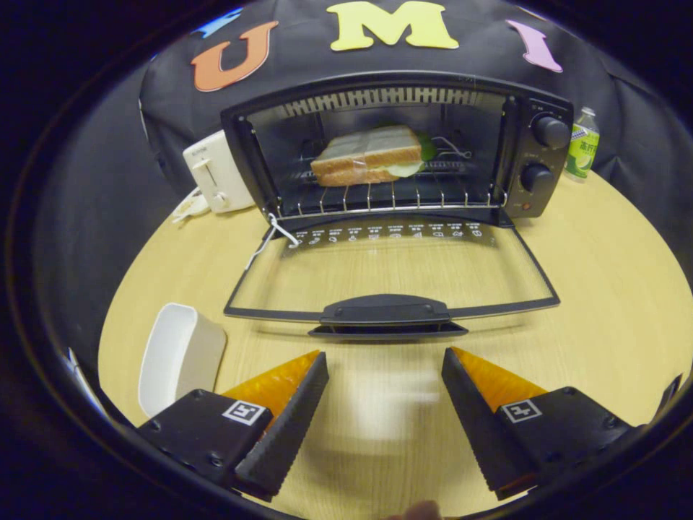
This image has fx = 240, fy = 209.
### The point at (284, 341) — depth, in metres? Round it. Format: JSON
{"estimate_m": 0.18}

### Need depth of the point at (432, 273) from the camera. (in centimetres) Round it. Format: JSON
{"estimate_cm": 21}

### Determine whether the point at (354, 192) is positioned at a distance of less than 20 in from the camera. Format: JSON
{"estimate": true}

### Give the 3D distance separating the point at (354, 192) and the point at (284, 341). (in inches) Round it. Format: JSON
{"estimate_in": 7}

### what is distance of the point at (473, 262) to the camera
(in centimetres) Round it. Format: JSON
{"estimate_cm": 22}

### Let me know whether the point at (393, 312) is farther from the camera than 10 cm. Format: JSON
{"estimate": true}

